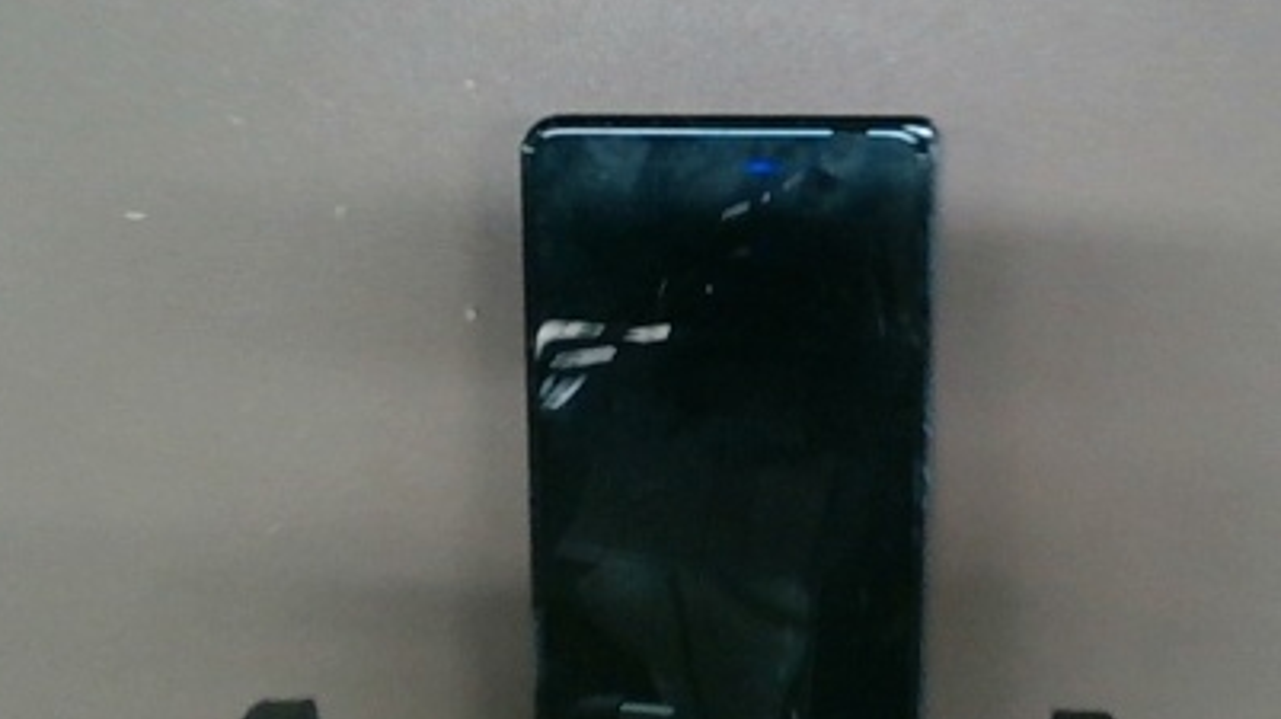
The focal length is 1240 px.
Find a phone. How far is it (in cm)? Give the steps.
Pixel: (729, 270)
Edge pixels: (533, 530), (926, 535)
Size in the image = √((926 - 533)² + (535 - 530)²) = 393 px
Actual size ≈ 6.6 cm
Depth = focal length × actual size / size in the image = 1240 × 6.6 / 393 = 20.8 cm
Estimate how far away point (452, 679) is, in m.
0.233
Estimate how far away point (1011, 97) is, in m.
0.218
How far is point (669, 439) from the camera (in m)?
0.207
